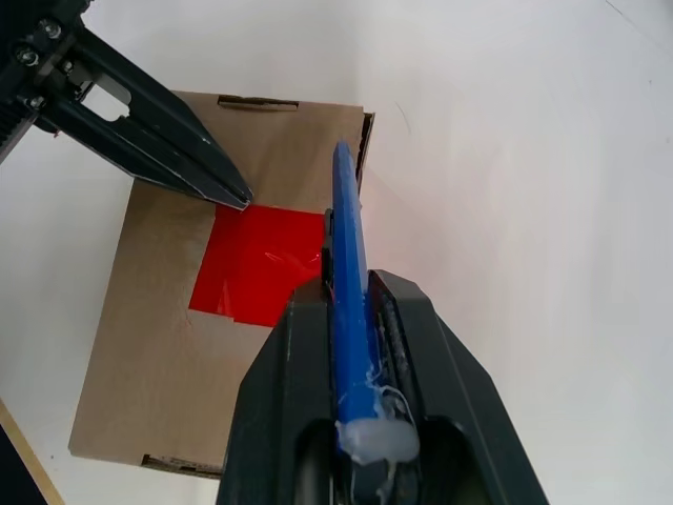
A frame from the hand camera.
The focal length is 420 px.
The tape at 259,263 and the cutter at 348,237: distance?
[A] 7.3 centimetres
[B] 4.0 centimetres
[A] 7.3 centimetres
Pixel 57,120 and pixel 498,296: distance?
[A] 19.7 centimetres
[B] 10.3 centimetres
[A] 19.7 centimetres
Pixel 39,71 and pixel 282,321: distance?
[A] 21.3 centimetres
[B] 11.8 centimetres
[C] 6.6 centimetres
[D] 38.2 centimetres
[B] 11.8 centimetres
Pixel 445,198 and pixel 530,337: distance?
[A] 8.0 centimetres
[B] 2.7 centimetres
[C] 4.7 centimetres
[A] 8.0 centimetres
